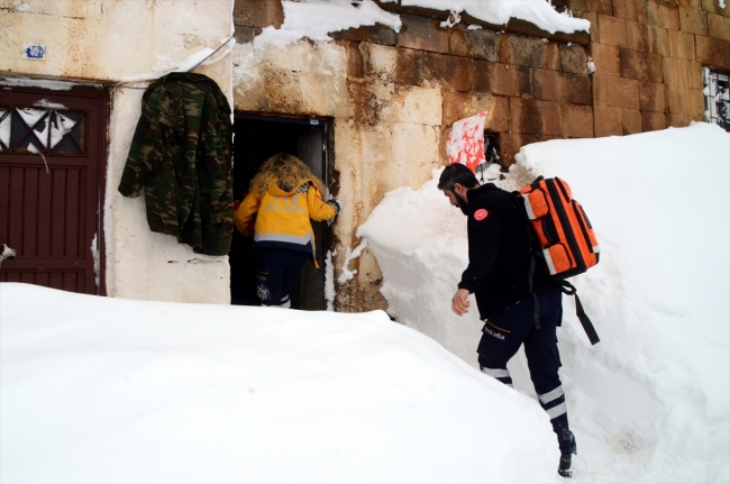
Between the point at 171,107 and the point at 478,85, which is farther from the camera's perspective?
the point at 478,85

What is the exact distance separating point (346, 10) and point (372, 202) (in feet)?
6.01

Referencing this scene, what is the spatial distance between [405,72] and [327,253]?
6.43ft

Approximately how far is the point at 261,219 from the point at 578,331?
2.74 m

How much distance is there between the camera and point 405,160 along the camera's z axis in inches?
225

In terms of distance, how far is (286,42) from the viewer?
518cm

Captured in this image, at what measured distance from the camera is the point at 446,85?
19.4 ft

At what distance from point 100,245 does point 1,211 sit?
65 cm

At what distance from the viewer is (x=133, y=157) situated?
3.92 metres

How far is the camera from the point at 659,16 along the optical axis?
7.32 metres

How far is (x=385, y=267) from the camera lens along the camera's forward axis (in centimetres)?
547

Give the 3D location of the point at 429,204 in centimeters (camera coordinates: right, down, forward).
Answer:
(62, -36, 554)

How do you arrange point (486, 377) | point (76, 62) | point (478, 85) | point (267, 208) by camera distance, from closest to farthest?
point (486, 377) → point (76, 62) → point (267, 208) → point (478, 85)

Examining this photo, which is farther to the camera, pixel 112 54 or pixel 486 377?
pixel 112 54

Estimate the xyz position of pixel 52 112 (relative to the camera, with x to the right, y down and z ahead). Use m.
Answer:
(-2.21, -0.91, 4.05)

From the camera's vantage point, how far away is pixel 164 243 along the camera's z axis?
4215mm

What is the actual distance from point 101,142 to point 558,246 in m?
3.21

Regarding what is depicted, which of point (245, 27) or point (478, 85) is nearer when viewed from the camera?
point (245, 27)

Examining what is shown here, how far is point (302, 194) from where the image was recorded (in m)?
5.01

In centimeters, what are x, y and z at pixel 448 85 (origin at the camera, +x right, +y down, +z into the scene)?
(86, -161, 593)

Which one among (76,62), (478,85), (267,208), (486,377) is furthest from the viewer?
(478,85)

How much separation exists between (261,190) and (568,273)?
281cm

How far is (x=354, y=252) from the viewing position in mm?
5516
